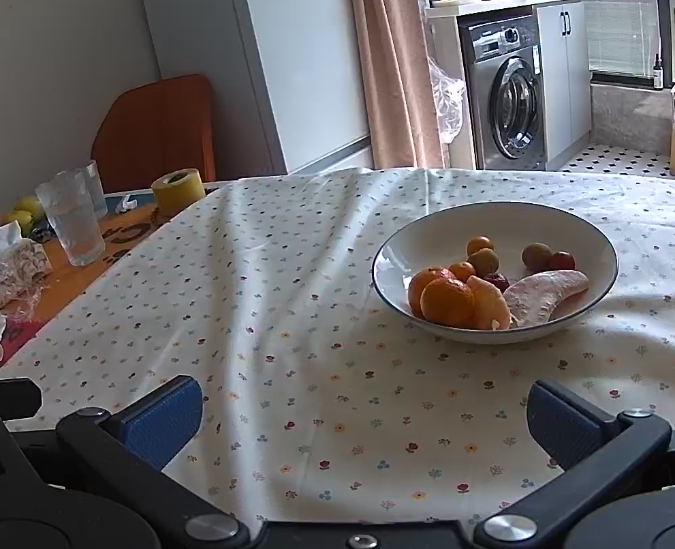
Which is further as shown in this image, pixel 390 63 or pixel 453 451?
pixel 390 63

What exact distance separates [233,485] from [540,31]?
231.0 cm

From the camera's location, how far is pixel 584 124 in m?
2.53

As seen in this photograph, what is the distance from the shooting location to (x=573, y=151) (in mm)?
2504

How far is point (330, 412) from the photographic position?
34.9 cm

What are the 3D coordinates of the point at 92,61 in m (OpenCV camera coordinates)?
(-0.758, -0.642, 1.332)

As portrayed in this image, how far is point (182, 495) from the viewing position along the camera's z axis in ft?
0.21

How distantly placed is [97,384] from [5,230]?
41.6 centimetres

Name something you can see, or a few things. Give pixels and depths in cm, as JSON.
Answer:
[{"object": "yellow tape roll", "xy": [177, 191], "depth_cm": 75.0}, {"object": "white bowl", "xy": [586, 231], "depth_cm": 41.7}, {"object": "flowered tablecloth", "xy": [320, 340], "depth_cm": 42.0}, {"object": "pale pink peeled wedge", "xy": [545, 289], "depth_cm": 37.7}]

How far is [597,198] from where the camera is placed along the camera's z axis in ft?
1.78

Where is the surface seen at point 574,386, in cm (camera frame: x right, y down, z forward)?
(16.2, 7.8, 31.8)

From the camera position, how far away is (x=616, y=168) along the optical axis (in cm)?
232.1

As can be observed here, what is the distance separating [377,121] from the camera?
143.2cm

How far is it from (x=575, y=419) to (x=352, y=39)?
4.619ft

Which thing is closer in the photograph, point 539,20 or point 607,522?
point 607,522

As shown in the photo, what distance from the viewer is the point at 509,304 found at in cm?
37.0

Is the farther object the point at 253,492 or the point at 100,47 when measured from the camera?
the point at 100,47

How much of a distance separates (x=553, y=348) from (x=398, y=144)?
47.56 inches
